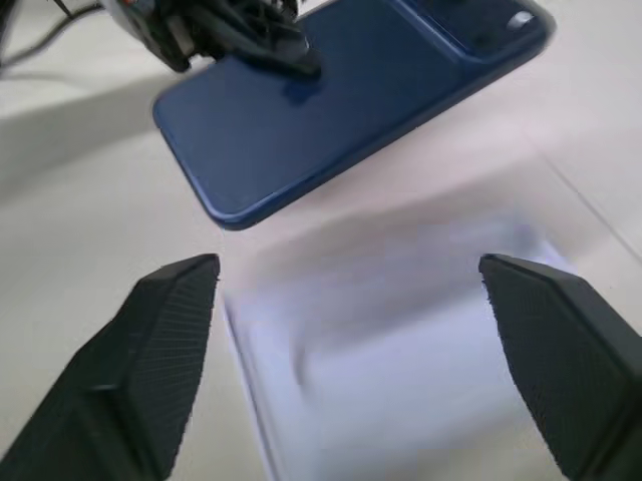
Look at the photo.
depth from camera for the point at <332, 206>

242 mm

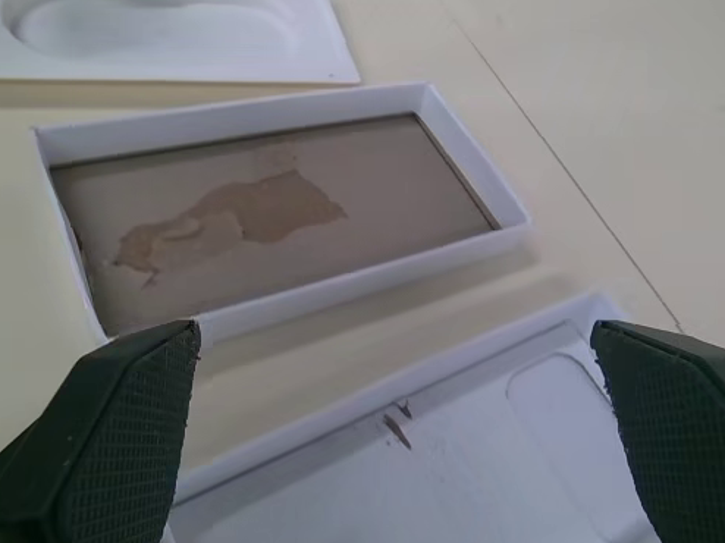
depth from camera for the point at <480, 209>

268 mm

